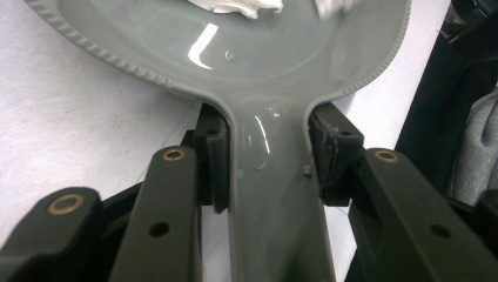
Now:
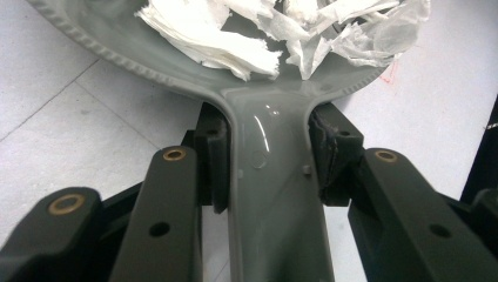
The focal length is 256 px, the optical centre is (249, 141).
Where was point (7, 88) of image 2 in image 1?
out of view
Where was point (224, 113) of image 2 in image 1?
on the gripper
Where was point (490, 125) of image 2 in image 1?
[444, 28]
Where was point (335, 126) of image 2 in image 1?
on the gripper
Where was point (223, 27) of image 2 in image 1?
out of view
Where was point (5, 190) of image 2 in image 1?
out of view
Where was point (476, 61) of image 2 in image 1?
out of view
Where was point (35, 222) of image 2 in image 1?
on the gripper
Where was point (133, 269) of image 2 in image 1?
on the gripper
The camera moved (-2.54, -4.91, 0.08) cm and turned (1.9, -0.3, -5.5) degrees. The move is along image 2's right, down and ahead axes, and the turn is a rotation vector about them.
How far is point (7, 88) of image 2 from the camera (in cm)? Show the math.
In image 1: out of view, so can't triangulate
Depth ≈ 9.0 cm
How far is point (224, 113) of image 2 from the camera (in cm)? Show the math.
In image 1: it moves with the camera, so can't triangulate
Depth ≈ 9.2 cm
